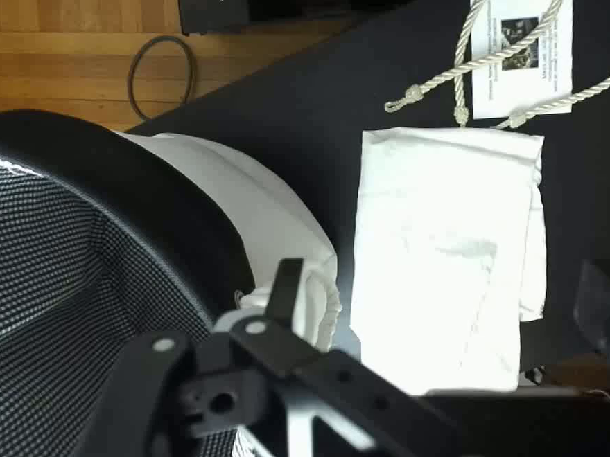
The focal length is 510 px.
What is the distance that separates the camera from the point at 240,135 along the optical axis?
0.754 meters

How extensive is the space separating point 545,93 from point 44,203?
648 mm

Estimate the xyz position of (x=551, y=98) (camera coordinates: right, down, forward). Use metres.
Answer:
(0.330, -0.174, 0.658)

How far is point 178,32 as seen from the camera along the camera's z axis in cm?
132.1

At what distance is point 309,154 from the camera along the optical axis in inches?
29.04

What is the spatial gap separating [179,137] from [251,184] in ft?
0.442

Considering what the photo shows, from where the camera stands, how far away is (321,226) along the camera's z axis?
0.751 m

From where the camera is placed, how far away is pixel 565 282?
2.278 ft

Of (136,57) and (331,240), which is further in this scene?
(136,57)

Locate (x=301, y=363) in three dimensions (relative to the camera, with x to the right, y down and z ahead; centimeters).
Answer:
(0.0, 2.6, 9.7)

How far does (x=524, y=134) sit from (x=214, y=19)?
792mm

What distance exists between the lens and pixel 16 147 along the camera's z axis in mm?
325

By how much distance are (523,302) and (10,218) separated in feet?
2.115

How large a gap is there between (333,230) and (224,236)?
38.1 cm

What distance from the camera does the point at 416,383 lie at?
72.7cm

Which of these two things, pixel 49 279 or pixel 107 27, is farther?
pixel 107 27

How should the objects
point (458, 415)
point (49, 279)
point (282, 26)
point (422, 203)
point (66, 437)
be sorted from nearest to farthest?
point (458, 415), point (66, 437), point (49, 279), point (422, 203), point (282, 26)

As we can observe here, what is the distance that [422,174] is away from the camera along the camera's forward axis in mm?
684

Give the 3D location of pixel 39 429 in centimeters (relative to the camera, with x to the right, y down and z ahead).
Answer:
(-24.7, 18.9, 49.9)

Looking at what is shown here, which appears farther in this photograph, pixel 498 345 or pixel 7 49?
pixel 7 49

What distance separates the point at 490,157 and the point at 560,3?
0.216 metres

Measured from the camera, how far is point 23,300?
1.802 ft

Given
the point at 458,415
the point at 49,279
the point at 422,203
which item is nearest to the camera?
the point at 458,415
